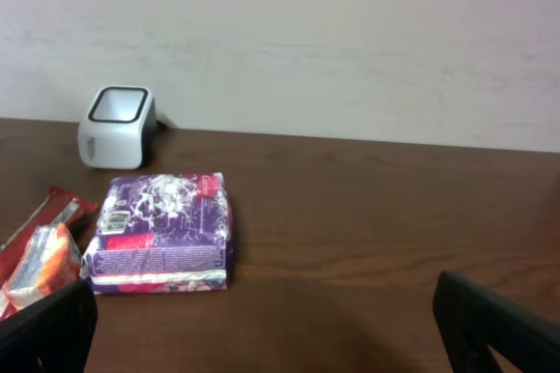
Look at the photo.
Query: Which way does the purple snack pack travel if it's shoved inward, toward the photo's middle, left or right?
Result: right
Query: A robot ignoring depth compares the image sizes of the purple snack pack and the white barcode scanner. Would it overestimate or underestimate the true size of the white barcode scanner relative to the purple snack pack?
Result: underestimate
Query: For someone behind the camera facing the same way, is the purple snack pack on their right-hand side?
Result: no
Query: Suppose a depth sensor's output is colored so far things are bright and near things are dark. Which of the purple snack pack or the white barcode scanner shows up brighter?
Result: the white barcode scanner
